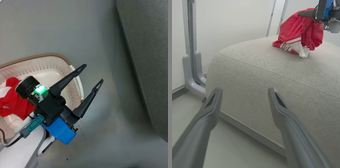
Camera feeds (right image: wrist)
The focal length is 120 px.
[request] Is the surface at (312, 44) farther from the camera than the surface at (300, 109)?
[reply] Yes
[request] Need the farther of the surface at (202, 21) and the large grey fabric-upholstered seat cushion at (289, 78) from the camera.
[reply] surface at (202, 21)
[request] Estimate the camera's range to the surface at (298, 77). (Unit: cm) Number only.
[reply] 33.7
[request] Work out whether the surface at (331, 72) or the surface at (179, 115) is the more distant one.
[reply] surface at (179, 115)
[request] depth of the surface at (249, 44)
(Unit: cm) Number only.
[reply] 48.4
